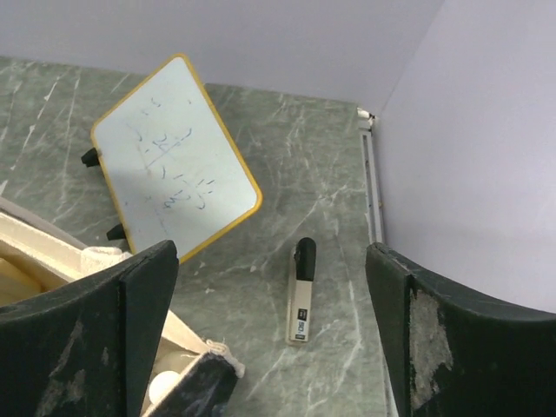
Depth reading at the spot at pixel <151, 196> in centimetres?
Relative to the camera, the spot at pixel <151, 196> sits at a depth of 49.7 centimetres.
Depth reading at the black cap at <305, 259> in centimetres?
Relative to the camera, the black cap at <305, 259> sits at a depth of 49.5 centimetres.
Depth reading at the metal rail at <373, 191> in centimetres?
Relative to the camera, the metal rail at <373, 191> sits at a depth of 64.9 centimetres.
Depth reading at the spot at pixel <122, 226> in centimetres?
Relative to the camera, the spot at pixel <122, 226> sits at a depth of 50.2 centimetres.
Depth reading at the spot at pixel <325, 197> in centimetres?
Relative to the camera, the spot at pixel <325, 197> sits at a depth of 61.2 centimetres.
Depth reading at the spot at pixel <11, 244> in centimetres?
Relative to the camera, the spot at pixel <11, 244> sits at a depth of 23.3 centimetres.
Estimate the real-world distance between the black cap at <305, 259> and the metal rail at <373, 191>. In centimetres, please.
From the black cap at <305, 259> to the metal rail at <373, 191> it is 23.3 centimetres.
